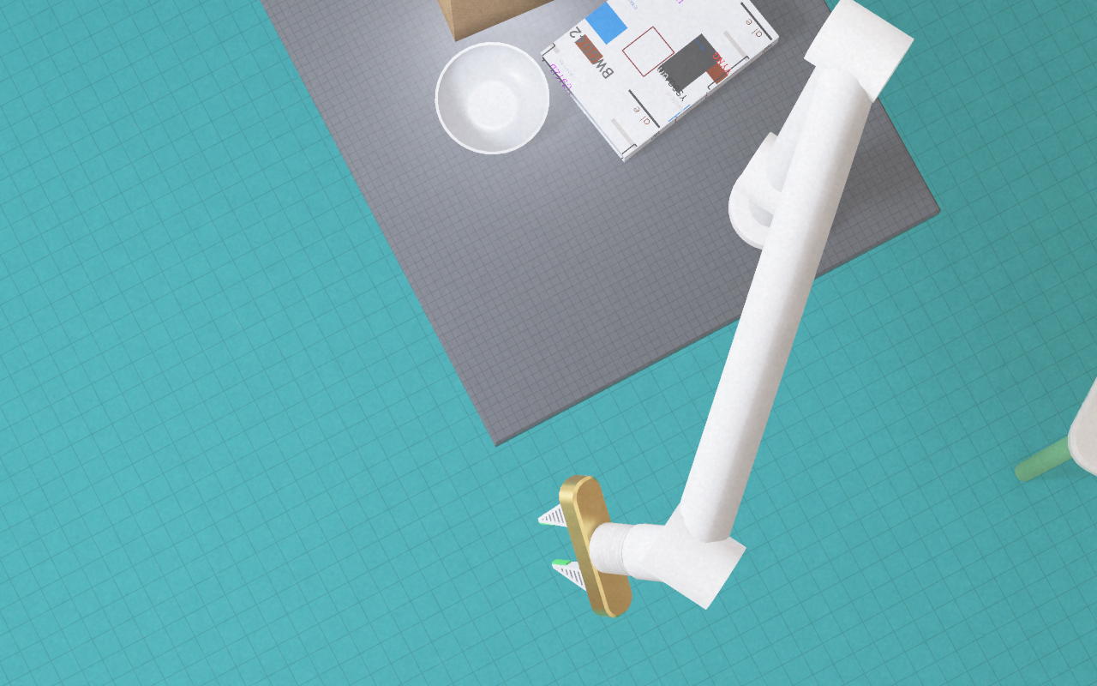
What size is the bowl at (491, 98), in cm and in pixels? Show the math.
Physical span: about 12.7 cm
Endpoints: (435, 98), (548, 98)
Span in pixels = 548 - 435 = 113 px
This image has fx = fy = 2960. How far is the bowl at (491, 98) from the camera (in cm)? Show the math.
Distance from the camera = focal length * physical span / span in pixels = 2960 * 12.7 / 113 = 332.7 cm
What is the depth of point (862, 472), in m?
4.208
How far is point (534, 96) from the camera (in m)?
3.328
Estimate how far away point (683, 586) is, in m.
2.943
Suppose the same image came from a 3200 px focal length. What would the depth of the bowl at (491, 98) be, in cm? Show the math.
Distance from the camera = focal length * physical span / span in pixels = 3200 * 12.7 / 113 = 359.6 cm
